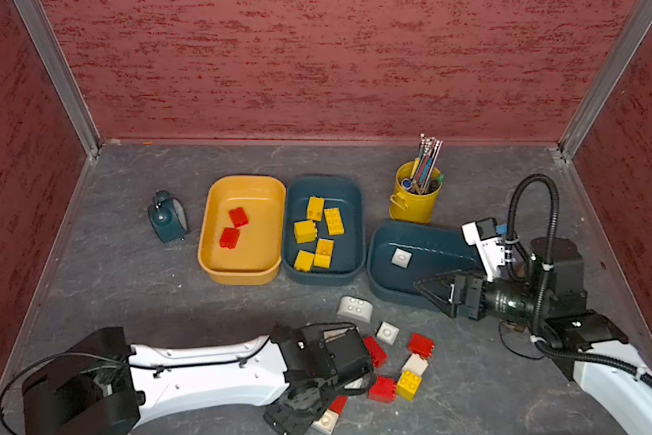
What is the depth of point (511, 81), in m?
1.143
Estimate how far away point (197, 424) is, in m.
0.822
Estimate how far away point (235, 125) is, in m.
1.246
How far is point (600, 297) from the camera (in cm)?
99.0
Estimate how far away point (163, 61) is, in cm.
109.5
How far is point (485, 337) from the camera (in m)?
0.929
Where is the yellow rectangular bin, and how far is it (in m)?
(242, 229), 1.079 m
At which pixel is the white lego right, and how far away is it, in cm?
(416, 363), 88.5 cm
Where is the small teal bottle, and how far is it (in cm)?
(169, 214), 100.6 cm
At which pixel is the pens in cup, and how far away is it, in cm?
(430, 149), 101.0 cm
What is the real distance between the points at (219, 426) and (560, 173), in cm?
96.7
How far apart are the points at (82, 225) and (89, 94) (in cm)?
31.6
